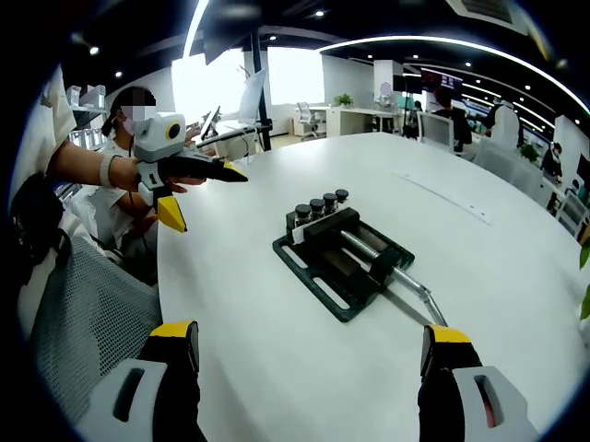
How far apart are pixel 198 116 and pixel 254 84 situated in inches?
136.17

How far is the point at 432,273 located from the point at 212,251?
31.1 cm

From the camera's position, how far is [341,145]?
0.689m

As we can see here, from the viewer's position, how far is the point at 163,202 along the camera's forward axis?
0.161m

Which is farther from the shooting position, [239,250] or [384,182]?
[384,182]

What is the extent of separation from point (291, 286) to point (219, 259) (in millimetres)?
115

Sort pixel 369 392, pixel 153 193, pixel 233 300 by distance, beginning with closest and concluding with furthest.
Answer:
pixel 369 392, pixel 153 193, pixel 233 300

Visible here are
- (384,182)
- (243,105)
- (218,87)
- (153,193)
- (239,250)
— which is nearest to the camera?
(153,193)

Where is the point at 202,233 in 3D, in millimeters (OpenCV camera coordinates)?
(-178, 1, 309)

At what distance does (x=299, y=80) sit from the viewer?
11.592 ft

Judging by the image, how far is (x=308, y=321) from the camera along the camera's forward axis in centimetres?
18.1

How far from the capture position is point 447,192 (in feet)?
1.213

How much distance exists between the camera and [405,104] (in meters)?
2.435

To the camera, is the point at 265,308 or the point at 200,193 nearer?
the point at 265,308

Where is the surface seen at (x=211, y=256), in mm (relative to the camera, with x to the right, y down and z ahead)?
(-135, 35, 262)

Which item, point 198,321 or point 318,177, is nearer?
point 198,321

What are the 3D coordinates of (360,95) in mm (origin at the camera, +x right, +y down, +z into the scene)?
(1516, -3675, 4109)

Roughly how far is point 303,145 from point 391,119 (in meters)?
3.507

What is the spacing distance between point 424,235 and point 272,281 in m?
0.238

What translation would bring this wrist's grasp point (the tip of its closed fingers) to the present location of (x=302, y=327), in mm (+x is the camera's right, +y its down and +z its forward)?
(-5, 31, 51)

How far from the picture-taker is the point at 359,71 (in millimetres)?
3684

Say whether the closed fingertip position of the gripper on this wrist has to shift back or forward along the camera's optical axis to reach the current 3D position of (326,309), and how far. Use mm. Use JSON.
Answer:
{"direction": "forward", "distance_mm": 65}

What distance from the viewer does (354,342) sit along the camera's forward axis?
0.524 feet

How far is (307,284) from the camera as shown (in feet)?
0.702

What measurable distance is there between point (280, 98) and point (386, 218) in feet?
15.138

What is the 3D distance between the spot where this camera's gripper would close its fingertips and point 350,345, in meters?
0.067

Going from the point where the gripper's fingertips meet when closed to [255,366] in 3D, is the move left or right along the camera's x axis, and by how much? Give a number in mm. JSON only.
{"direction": "left", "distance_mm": 48}
